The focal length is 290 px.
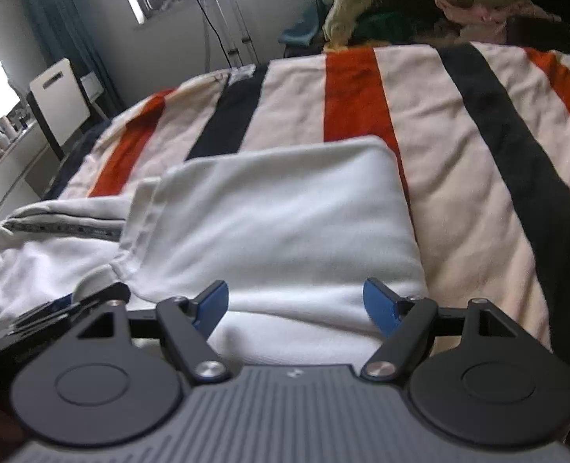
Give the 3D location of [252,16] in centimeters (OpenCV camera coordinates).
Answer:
(-19.5, -118.1, 128.2)

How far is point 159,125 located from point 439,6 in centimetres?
114.5

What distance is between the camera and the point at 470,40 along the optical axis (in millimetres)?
774

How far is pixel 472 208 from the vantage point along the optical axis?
234 mm

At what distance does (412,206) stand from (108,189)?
439 millimetres

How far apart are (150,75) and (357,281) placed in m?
1.98

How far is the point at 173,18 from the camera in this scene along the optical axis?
4.249 feet

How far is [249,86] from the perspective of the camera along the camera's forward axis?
507mm

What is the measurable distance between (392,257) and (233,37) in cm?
166.2

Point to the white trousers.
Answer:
(275, 224)

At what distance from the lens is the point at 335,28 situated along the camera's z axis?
98.7 centimetres

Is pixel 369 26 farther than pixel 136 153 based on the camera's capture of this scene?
Yes

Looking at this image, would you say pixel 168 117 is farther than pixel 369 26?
No

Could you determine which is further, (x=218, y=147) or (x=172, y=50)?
(x=172, y=50)

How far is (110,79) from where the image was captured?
152.7 centimetres

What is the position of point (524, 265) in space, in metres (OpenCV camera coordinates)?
(0.200, 0.032, 0.183)

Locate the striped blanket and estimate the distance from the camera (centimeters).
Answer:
[460, 161], 27.5 centimeters

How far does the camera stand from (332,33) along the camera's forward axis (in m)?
1.01

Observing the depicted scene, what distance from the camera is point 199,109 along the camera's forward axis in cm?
50.6
